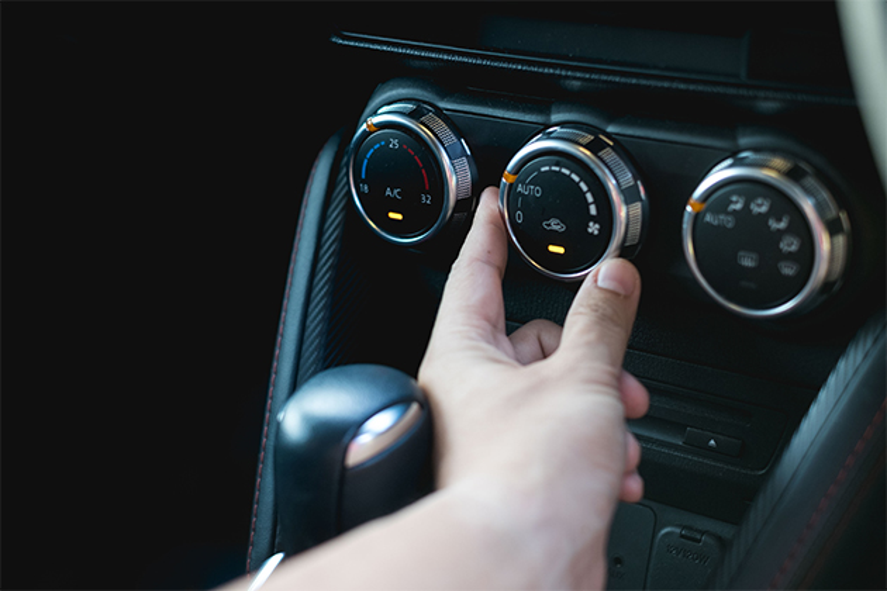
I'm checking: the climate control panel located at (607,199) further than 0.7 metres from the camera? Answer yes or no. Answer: no
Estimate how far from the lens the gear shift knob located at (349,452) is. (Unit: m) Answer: The camera sees the gear shift knob located at (349,452) at a depth of 0.377 metres.
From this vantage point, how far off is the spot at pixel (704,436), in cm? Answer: From where the picture was taken, the spot at pixel (704,436) is about 45.6 centimetres away.
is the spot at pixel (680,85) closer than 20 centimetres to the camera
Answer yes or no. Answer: no
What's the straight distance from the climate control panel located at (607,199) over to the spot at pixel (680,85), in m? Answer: From the climate control panel located at (607,199) to the spot at pixel (680,85) it is 0.045 metres.
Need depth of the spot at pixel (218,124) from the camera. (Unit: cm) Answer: The spot at pixel (218,124) lies at roughly 47.9 centimetres from the camera.
